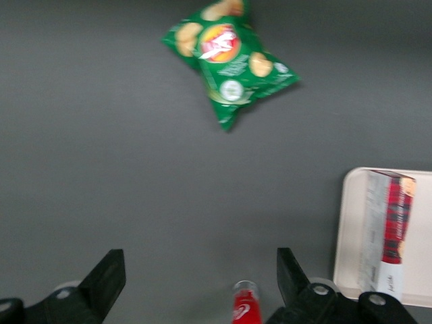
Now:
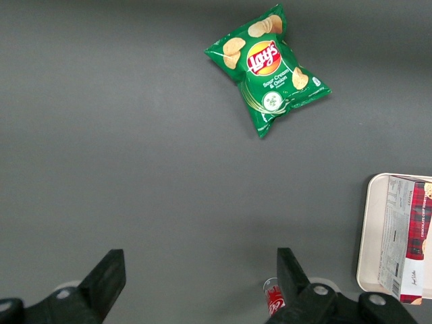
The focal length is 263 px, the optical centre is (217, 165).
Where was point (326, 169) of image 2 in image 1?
[298, 163]
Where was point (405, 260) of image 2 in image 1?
[381, 263]
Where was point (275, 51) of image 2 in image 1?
[233, 36]
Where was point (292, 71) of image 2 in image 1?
[252, 56]
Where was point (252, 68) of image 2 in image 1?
[205, 55]
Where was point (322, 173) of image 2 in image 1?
[295, 168]
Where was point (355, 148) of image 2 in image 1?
[330, 141]
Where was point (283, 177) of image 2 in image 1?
[251, 173]
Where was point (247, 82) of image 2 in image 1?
[205, 70]
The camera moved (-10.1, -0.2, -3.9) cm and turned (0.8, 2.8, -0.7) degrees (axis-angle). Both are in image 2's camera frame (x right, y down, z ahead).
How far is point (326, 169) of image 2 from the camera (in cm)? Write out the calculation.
In image 1: (298, 163)
Lens distortion: small
With the camera's turn undone = (298, 163) rotated by (-0.8, -2.8, 0.7) degrees = (284, 168)
Parallax in x = 284 - 326 = -42 px
Pixels from centre = 284 - 217 = 67 px
Depth = (focal length * move right - pixels from centre * move ahead) / parallax = (263 * (-10.1) - 67 * (-3.9)) / (-42) = (-2656.3 - (-261.3)) / (-42) = -2395 / (-42) = 57.0 cm
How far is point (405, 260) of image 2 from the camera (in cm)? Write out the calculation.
In image 1: (381, 263)
Lens distortion: small
With the camera's turn undone = (381, 263) rotated by (-0.8, -2.8, 0.7) degrees = (363, 266)
Parallax in x = 363 - 405 = -42 px
Pixels from centre = 363 - 217 = 146 px
Depth = (focal length * move right - pixels from centre * move ahead) / parallax = (263 * (-10.1) - 146 * (-3.9)) / (-42) = (-2656.3 - (-569.4)) / (-42) = -2086.9 / (-42) = 49.7 cm
